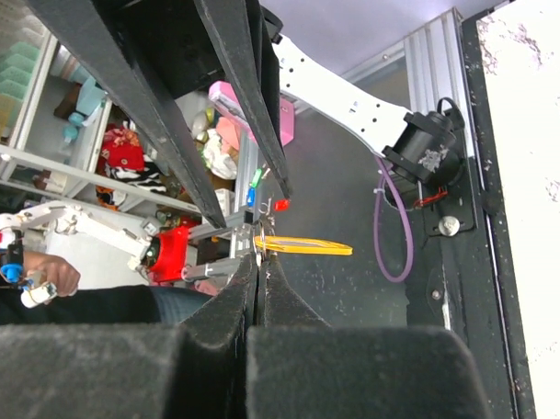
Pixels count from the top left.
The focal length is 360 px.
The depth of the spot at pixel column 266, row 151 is 13.4cm.
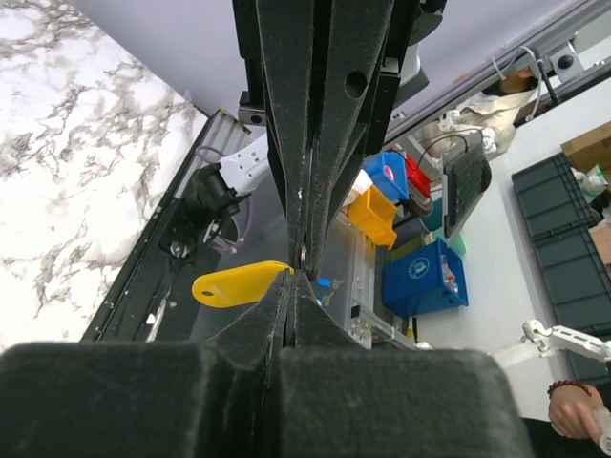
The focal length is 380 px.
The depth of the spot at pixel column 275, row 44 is 13.5cm.
